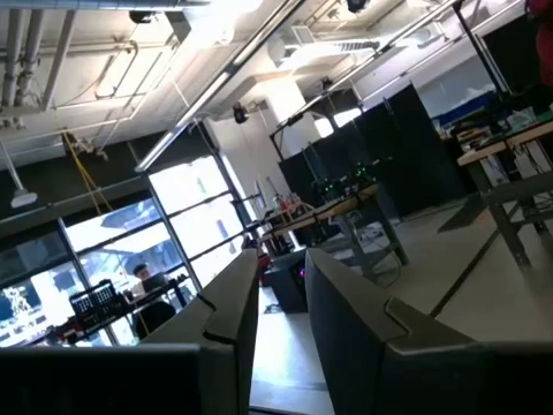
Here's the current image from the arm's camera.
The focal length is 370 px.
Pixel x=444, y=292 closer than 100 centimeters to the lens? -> nope
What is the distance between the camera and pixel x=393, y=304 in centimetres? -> 7 centimeters
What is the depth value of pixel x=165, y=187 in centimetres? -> 508 centimeters
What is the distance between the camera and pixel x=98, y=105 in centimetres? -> 393 centimeters
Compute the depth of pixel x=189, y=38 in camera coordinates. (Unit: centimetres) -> 321 centimeters
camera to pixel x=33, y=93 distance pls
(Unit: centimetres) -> 335 centimeters
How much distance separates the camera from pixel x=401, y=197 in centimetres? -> 471 centimeters
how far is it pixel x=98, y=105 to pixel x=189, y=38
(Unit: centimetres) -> 142 centimeters
